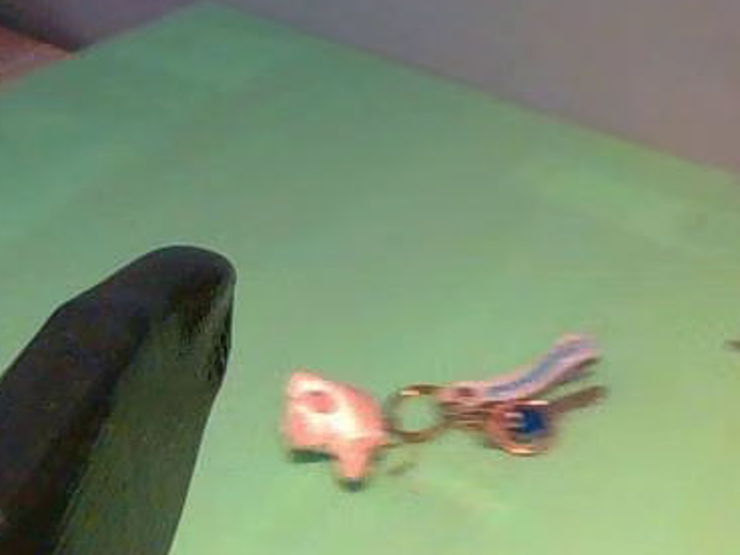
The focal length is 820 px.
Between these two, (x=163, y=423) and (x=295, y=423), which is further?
(x=295, y=423)

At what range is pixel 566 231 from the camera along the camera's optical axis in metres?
0.406

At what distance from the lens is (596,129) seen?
1.534 feet

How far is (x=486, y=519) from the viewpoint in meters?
0.293

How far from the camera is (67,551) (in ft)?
0.208

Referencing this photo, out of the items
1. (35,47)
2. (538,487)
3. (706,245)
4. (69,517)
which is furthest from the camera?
(35,47)

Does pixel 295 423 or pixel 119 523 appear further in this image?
pixel 295 423

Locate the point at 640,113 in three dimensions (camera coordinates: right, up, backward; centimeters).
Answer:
(15.2, 9.2, -44.4)

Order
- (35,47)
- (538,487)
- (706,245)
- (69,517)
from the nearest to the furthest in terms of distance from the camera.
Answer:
1. (69,517)
2. (538,487)
3. (706,245)
4. (35,47)

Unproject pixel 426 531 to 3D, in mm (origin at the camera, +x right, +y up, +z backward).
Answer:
(20, -89, -291)

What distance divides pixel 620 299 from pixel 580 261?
3.1cm

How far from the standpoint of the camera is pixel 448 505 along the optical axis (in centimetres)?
29.8

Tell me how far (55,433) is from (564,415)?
0.919ft

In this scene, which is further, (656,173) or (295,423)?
(656,173)

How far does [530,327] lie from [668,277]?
77 millimetres

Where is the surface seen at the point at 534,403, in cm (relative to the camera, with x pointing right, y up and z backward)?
(6.5, -5.0, -32.3)

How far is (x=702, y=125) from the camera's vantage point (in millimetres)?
425

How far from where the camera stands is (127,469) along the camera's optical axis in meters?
0.073

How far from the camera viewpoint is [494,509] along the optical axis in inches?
11.63

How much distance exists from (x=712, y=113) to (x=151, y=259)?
0.394m

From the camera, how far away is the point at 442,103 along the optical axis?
1.633ft

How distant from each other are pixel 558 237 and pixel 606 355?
80mm

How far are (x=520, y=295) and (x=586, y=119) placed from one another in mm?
152
